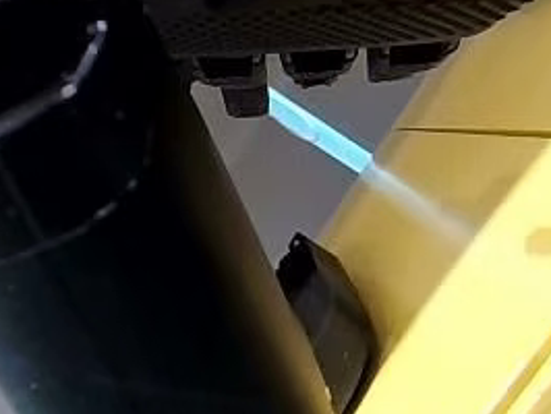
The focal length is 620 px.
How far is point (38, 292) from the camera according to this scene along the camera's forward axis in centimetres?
5.5

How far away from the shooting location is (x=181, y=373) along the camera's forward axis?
60 millimetres

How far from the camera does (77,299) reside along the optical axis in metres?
0.06

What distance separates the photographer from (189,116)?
60mm

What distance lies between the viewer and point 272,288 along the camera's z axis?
0.226 ft

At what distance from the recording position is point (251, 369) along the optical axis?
0.06m

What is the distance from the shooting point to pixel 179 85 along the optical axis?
0.06 m

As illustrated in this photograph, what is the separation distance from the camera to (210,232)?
6.0 cm

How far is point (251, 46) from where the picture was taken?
7.5 centimetres
